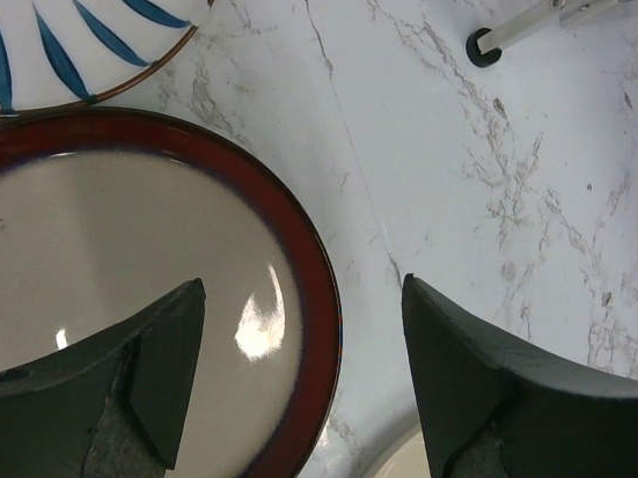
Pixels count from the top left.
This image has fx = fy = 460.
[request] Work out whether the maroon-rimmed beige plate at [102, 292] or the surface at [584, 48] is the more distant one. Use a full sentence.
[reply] Of the pair the maroon-rimmed beige plate at [102, 292] and the surface at [584, 48], the one farther out is the surface at [584, 48].
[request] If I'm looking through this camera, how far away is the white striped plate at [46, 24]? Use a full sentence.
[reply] The z-distance from the camera to the white striped plate at [46, 24] is 188 mm.
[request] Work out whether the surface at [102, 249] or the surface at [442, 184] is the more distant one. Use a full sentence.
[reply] Comparing the surface at [442, 184] and the surface at [102, 249], the more distant object is the surface at [442, 184].
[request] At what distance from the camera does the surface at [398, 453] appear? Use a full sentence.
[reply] The distance between the lens and the surface at [398, 453] is 254 mm.
